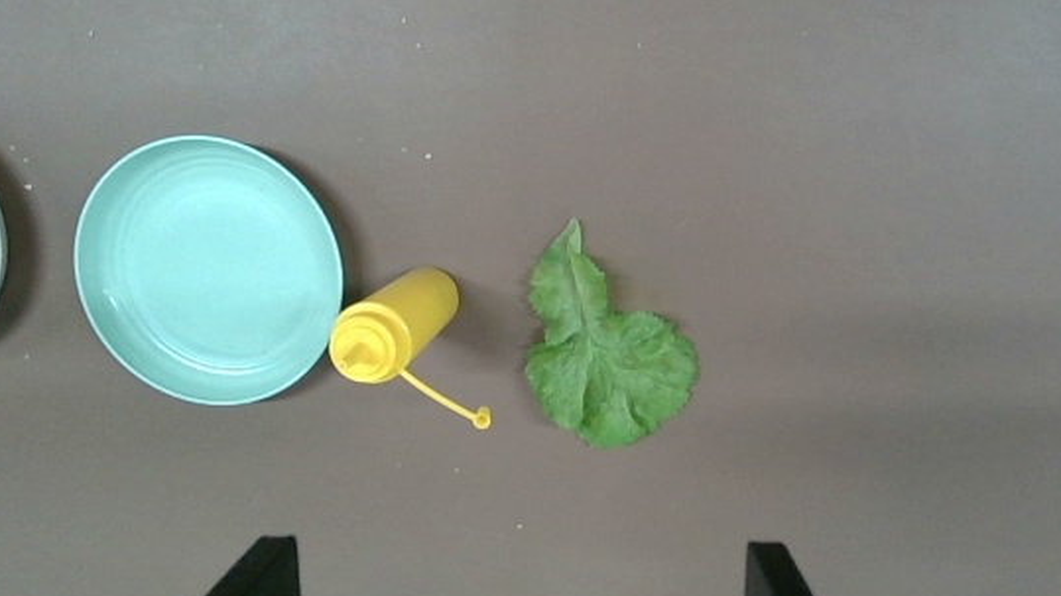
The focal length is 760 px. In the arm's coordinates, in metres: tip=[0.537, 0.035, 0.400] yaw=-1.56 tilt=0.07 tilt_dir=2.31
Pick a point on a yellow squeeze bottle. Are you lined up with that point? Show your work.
Yellow squeeze bottle: at (380, 333)
Spot straight below the gripper: (587, 278)
Offset right in the picture ≈ -0.109 m
Offset up in the picture ≈ -0.008 m
Picture right, in the arm's axes = (cos(yaw), sin(yaw)) = (cos(-1.56), sin(-1.56)) = (0.011, -1.000)
Picture up, in the arm's axes = (-sin(yaw), cos(yaw)) = (1.000, 0.011)
Move = offset right × picture right + offset up × picture up = -0.109 × (0.011, -1.000) + (-0.008) × (1.000, 0.011) = (-0.009, 0.109) m
Goal = tip + move = (0.537, 0.035) + (-0.009, 0.109) = (0.528, 0.144) m
Length of the move = √((-0.009)² + 0.109²) = 0.109 m
Lined up (within 0.02 m)? 0.109 ≥ 0.02, so no
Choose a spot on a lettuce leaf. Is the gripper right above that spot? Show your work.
Lettuce leaf: at (611, 372)
Spot straight below the gripper: (587, 278)
Offset right in the picture ≈ 0.017 m
Offset up in the picture ≈ -0.072 m
Picture right, in the arm's axes = (cos(yaw), sin(yaw)) = (cos(-1.56), sin(-1.56)) = (0.011, -1.000)
Picture up, in the arm's axes = (-sin(yaw), cos(yaw)) = (1.000, 0.011)
Move = offset right × picture right + offset up × picture up = 0.017 × (0.011, -1.000) + (-0.072) × (1.000, 0.011) = (-0.072, -0.018) m
Goal = tip + move = (0.537, 0.035) + (-0.072, -0.018) = (0.465, 0.017) m
Length of the move = √((-0.072)² + (-0.018)²) = 0.074 m
Lined up (within 0.02 m)? 0.074 ≥ 0.02, so no
